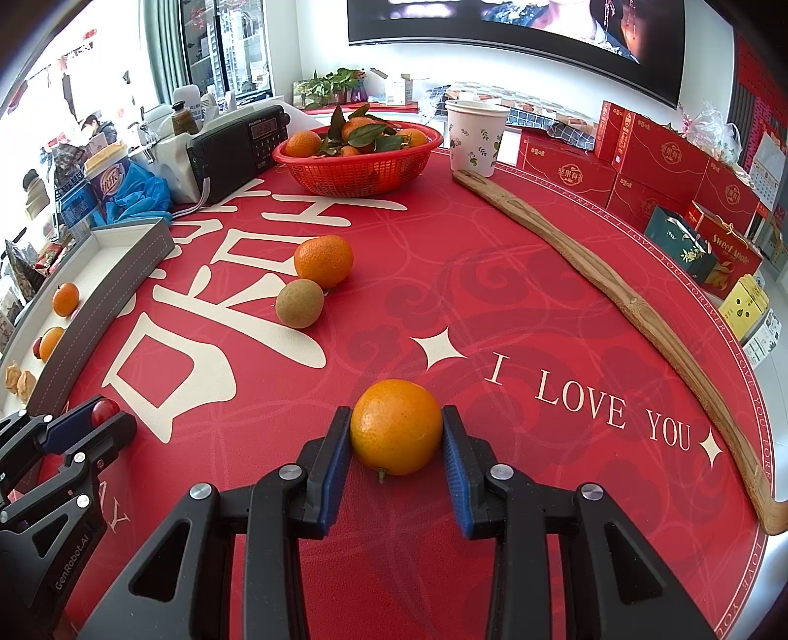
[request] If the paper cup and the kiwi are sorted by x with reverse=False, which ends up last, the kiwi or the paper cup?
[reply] the paper cup
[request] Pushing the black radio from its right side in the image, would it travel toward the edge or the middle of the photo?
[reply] the edge
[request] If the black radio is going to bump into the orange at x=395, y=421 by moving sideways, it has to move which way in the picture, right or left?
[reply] right
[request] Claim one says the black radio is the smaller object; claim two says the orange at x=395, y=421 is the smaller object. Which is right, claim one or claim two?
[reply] claim two
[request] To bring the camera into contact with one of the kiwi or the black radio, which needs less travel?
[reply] the kiwi
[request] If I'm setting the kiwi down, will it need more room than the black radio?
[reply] no
